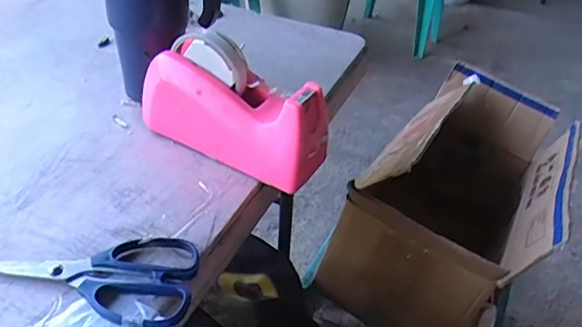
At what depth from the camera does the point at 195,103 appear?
19.73 inches

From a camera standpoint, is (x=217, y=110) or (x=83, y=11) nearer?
(x=217, y=110)

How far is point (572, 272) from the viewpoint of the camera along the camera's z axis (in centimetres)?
140.8

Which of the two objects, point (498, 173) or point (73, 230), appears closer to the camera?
point (73, 230)

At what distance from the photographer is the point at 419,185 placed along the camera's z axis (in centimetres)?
117.8

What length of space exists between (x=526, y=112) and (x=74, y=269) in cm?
95.4

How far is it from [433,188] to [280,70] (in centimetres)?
58.0

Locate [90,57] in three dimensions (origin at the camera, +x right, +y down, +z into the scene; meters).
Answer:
(-0.269, -0.142, 0.690)

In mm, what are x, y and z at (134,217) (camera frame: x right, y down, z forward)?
(-140, 48, 463)

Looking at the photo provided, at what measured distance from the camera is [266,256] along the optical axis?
904mm

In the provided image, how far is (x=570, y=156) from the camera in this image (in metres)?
0.848

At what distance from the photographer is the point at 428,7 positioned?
179.0 cm

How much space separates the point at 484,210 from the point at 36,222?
95.5cm

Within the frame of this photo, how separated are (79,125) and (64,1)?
13.66 inches

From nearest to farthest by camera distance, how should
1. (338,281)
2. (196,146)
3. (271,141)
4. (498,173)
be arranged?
(271,141)
(196,146)
(338,281)
(498,173)

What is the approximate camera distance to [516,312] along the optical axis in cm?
129.9

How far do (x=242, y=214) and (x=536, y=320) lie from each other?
1.089 metres

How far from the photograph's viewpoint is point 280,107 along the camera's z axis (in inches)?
18.61

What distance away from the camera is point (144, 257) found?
436mm

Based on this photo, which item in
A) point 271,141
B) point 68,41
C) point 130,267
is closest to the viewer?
point 130,267

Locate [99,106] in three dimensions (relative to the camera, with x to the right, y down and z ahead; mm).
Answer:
(-223, -66, 600)

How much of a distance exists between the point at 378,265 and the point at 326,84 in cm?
28.9

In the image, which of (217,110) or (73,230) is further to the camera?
(217,110)
